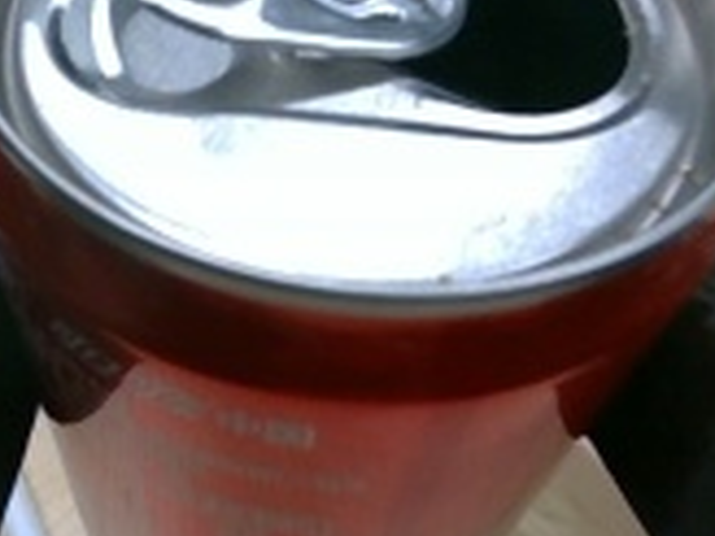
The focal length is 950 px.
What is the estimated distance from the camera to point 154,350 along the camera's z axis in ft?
0.203

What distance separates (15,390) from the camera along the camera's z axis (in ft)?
0.283

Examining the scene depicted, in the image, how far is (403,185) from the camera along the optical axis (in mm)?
67

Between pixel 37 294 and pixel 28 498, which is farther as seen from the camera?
pixel 28 498

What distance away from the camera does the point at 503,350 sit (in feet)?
0.206

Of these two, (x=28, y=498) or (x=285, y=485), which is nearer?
(x=285, y=485)

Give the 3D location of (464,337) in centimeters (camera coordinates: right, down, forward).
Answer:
(0.6, 0.4, 6.0)

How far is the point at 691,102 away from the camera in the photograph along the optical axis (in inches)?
2.98

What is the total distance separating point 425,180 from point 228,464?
0.025 m

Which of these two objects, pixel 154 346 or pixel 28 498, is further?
pixel 28 498

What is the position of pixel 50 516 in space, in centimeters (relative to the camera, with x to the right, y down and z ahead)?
(-10.5, 8.4, 31.7)

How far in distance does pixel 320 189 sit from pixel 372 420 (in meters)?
0.016

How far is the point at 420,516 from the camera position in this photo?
7.8 cm

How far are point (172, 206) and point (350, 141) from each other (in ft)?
0.047

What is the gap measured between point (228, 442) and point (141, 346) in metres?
0.010

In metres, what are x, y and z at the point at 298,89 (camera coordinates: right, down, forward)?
(-0.005, -0.013, 0.071)

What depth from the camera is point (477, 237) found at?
0.215 feet

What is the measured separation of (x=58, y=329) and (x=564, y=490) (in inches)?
6.12

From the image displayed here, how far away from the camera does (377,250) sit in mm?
63

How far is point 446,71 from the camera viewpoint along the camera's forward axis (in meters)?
0.077
